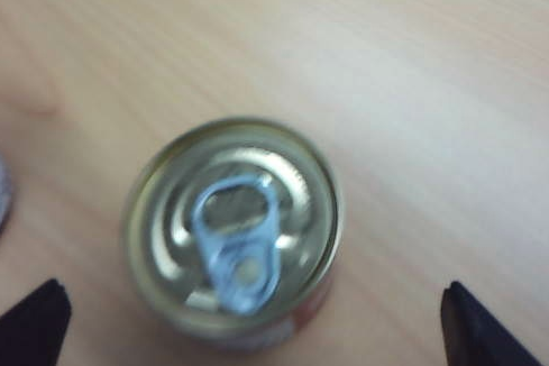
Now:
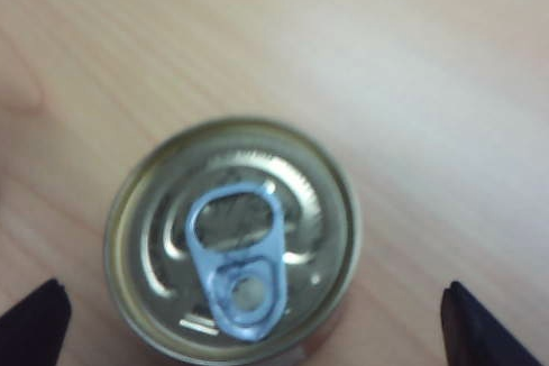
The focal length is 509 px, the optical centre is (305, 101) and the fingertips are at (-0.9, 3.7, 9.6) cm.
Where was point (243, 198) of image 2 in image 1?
[243, 189]
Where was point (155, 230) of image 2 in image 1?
[166, 218]
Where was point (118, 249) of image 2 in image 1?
[133, 236]
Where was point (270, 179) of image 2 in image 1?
[265, 172]
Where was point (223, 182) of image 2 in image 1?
[226, 175]
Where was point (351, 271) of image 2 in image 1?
[334, 252]
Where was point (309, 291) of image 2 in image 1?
[298, 269]
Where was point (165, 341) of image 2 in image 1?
[175, 315]
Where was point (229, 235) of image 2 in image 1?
[231, 220]
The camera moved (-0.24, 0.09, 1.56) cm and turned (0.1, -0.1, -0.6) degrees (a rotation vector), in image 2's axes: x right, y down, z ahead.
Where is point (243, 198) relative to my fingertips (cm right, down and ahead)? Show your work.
In image 1: (243, 189)
Lens distortion: small
Corrected for the turn = (243, 189) rotated by (-0.1, 0.1, 0.6) degrees = (243, 189)
Shift in y = 189 - 198 = -9 px, too small to triangulate
Depth by eye: about 11.9 cm
Right of the camera = (x - centre x) * depth / focal length = (243 - 305) * 11.9 / 509 = -1.4 cm
Down from the camera = (y - centre y) * depth / focal length = (198 - 101) * 11.9 / 509 = 2.3 cm
From the fingertips = (right, down, depth) - fingertips = (-1.4, 2.3, 11.9) - (-0.9, 3.7, 9.6) = (-0.5, -1.4, 2.3) cm
Would the fingertips close on that exact spot? no
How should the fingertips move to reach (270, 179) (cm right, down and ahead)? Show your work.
In image 1: (265, 172)
Lens distortion: small
Corrected for the turn = (265, 172) rotated by (-0.1, 0.1, 0.6) degrees = (265, 172)
Shift in y = 172 - 179 = -7 px, too small to triangulate
Depth by eye: about 12.1 cm
Right of the camera = (x - centre x) * depth / focal length = (270 - 305) * 12.1 / 509 = -0.8 cm
Down from the camera = (y - centre y) * depth / focal length = (179 - 101) * 12.1 / 509 = 1.9 cm
From the fingertips = (right, down, depth) - fingertips = (-0.8, 1.9, 12.1) - (-0.9, 3.7, 9.6) = (0.1, -1.8, 2.5) cm
Would the fingertips close on that exact spot? no
